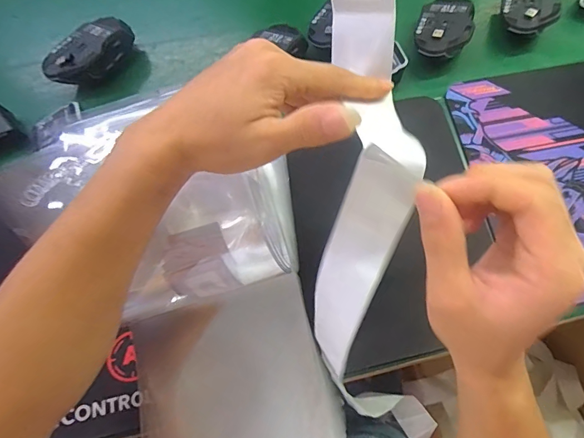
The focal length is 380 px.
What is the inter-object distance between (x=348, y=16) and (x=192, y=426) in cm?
40.6

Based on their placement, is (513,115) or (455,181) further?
(513,115)

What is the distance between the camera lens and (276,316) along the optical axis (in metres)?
0.431

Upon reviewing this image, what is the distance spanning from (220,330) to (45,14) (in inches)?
29.39

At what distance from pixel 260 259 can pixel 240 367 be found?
0.181 meters

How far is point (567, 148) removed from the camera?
1.402 ft

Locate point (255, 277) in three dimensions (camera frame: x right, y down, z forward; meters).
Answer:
(-0.026, 0.046, 0.311)

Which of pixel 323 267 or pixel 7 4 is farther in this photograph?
pixel 7 4

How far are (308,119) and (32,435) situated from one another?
0.278 m

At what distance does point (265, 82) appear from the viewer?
0.206 m

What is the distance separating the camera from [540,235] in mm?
159

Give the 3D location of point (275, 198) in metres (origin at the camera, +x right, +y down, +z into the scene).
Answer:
(-0.011, -0.018, 0.335)

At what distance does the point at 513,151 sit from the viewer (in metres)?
0.436

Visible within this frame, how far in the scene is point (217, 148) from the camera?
219 mm

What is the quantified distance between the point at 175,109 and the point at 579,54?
548mm

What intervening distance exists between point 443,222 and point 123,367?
14.81 inches

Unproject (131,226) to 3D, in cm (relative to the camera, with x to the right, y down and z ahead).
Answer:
(-9.5, 0.4, 24.8)

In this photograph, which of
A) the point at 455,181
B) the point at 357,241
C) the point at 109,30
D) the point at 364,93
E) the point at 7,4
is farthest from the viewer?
the point at 7,4

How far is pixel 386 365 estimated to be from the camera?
1.260 feet

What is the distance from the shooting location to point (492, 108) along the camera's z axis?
45.6 cm

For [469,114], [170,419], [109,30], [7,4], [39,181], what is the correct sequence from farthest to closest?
[7,4], [109,30], [469,114], [170,419], [39,181]

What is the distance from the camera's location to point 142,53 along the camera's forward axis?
0.560m
